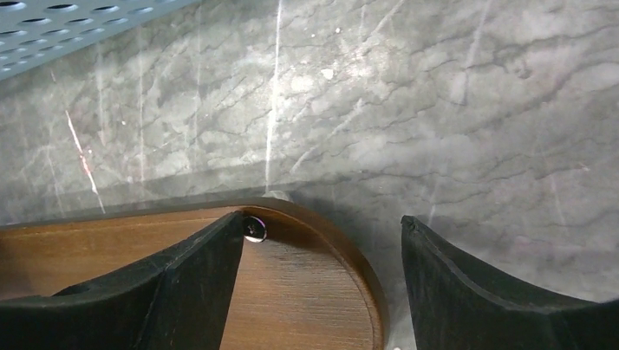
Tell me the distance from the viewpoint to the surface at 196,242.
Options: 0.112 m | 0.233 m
0.112 m
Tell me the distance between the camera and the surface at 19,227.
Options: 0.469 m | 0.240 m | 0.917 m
0.240 m
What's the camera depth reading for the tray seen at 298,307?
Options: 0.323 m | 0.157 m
0.157 m
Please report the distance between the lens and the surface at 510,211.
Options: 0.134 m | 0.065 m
0.134 m
